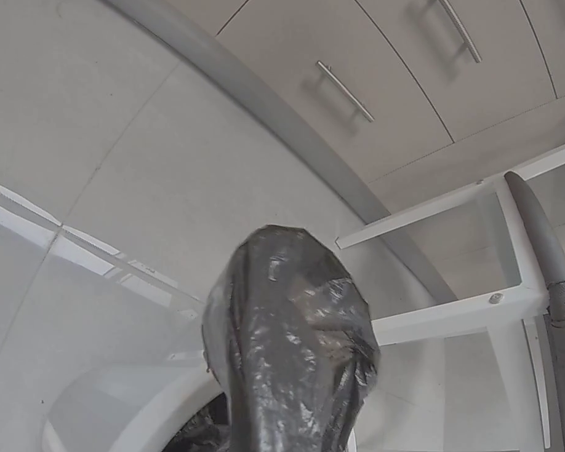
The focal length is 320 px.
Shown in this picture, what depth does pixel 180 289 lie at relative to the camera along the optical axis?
1.457 feet

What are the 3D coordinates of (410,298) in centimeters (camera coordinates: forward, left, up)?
(101.0, -43.1, -23.1)

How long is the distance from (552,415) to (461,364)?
88.2 cm

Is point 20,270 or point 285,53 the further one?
point 285,53

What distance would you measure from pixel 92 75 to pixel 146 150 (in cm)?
16.5

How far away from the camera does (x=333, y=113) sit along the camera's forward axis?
0.64 metres

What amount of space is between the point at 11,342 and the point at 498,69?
81.0cm

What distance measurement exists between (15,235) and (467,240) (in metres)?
0.97

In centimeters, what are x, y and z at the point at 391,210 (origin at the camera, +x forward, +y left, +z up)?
(80.6, -27.7, 4.7)

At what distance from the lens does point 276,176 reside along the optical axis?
711 mm

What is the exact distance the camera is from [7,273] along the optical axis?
11.36 inches

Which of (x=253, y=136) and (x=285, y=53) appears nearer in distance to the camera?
(x=285, y=53)

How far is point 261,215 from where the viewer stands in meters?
0.63

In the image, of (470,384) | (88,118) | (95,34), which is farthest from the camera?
(470,384)

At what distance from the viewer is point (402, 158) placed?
0.68 m

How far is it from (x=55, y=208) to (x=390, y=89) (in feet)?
1.88

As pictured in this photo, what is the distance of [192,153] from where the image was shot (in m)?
0.56

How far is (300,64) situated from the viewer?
1.859ft

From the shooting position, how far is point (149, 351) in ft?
1.23

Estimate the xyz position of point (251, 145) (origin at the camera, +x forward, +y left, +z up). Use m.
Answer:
(0.690, 0.066, 0.174)

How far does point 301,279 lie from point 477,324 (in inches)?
11.49

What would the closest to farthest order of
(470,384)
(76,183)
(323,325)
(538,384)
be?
(323,325) < (538,384) < (76,183) < (470,384)

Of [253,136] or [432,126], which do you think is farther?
[253,136]
